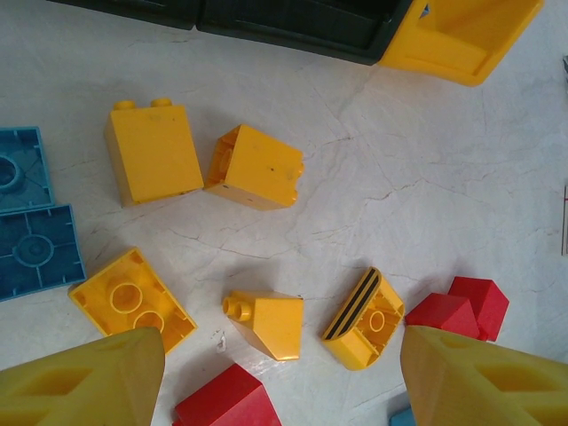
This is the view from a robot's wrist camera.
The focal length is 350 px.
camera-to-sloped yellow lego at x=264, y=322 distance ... 171mm
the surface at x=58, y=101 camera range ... 158mm
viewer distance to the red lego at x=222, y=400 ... 167mm
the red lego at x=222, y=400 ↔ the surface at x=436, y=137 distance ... 263mm
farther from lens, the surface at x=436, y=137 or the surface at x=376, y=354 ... the surface at x=436, y=137
